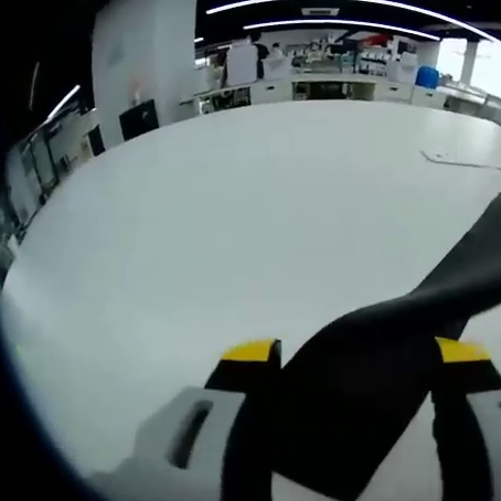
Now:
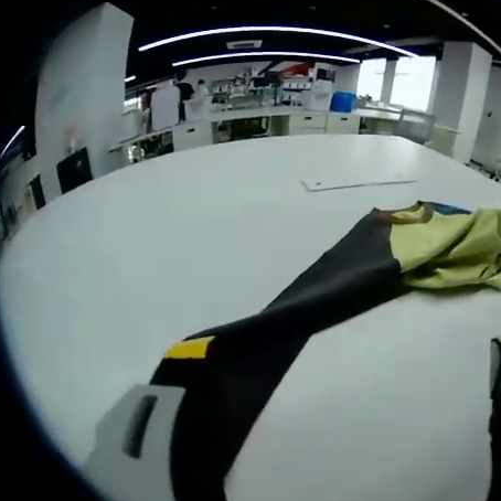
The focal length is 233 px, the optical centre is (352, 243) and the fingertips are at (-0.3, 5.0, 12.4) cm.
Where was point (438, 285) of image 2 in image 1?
out of view
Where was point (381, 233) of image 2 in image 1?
out of view
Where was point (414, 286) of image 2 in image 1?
out of view
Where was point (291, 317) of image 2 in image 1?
[448, 298]
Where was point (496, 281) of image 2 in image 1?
out of view
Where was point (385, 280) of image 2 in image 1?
out of view
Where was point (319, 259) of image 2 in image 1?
[462, 239]
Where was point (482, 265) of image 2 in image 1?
out of view
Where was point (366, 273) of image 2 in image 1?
out of view
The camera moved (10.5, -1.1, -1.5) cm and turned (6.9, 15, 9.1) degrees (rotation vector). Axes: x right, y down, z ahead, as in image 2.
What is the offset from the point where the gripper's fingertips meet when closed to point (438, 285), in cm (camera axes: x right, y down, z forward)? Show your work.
Match in image 1: out of view, so can't triangulate
Estimated depth ≈ 26.3 cm
Right of the camera ≈ 10.3 cm
Down from the camera ≈ 5.1 cm
Offset = (right, down, depth) - fingertips = (10.3, 5.1, 26.3) - (-0.3, 5.0, 12.4) = (10.6, 0.1, 13.9) cm
If I closed now, would that point be between the fingertips? no
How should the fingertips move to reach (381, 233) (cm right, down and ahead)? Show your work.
Match in image 1: out of view, so can't triangulate
Estimated depth ≈ 36.2 cm
Right of the camera = (x - centre x) * depth / focal length = (381 - 352) * 36.2 / 233 = 4.5 cm
Down from the camera = (y - centre y) * depth / focal length = (233 - 243) * 36.2 / 233 = -1.6 cm
Offset = (right, down, depth) - fingertips = (4.5, -1.6, 36.2) - (-0.3, 5.0, 12.4) = (4.8, -6.6, 23.8) cm
If I closed now, would that point be between the fingertips? no
